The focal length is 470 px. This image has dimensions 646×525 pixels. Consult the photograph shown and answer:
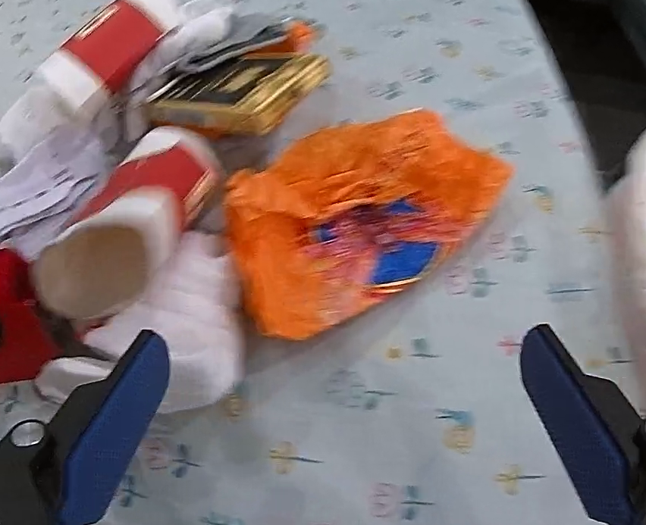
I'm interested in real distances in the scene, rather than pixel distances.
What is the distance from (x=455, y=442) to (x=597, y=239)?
133mm

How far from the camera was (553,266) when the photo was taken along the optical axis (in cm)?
22.0

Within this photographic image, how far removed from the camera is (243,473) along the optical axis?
182mm

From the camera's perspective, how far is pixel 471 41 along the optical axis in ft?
1.005

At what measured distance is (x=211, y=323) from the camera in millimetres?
185

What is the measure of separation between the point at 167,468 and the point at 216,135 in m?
0.180

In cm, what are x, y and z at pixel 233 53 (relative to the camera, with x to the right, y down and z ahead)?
(-5.2, -11.7, 24.4)

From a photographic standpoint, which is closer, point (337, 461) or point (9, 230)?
point (337, 461)

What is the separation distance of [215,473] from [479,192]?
17.9cm

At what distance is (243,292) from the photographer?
204mm

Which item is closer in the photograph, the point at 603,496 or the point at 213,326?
the point at 603,496

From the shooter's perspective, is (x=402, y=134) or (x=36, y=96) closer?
(x=402, y=134)

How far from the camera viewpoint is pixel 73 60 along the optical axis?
209 millimetres

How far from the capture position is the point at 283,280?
0.194 m

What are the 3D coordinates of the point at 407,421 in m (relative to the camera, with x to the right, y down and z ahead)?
(0.035, 0.068, 0.191)

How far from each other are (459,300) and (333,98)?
0.483 feet

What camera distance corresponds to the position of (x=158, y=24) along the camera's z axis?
0.755 feet

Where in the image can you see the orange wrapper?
(343, 221)
